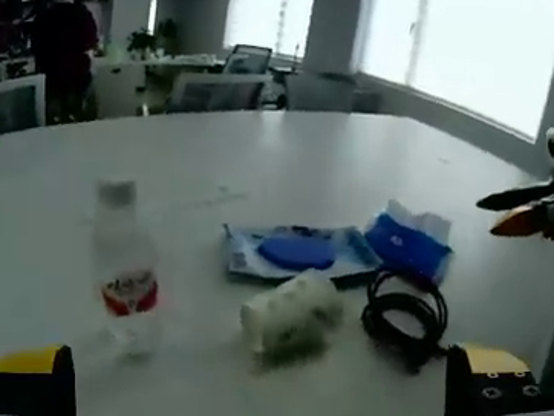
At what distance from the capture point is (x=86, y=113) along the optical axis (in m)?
2.42

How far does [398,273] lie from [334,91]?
146.5cm

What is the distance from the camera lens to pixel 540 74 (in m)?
1.54

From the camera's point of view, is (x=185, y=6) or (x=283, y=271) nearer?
(x=283, y=271)

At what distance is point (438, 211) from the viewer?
2.040 feet

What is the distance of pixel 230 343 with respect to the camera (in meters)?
0.31

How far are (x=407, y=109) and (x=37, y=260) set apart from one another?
9.015 feet

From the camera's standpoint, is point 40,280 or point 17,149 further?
point 17,149

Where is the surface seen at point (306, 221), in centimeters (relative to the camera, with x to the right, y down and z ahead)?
(4.8, 2.1, 53.1)

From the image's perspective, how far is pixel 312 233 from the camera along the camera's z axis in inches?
18.81

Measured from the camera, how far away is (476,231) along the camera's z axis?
1.874 feet

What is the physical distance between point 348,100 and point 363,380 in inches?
66.95

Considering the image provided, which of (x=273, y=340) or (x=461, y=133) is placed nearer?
(x=273, y=340)

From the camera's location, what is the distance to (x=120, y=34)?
14.544ft

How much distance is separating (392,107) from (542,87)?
1354 mm

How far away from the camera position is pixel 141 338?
0.27m

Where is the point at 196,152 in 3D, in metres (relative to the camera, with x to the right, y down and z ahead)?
(-0.188, -0.129, 0.736)
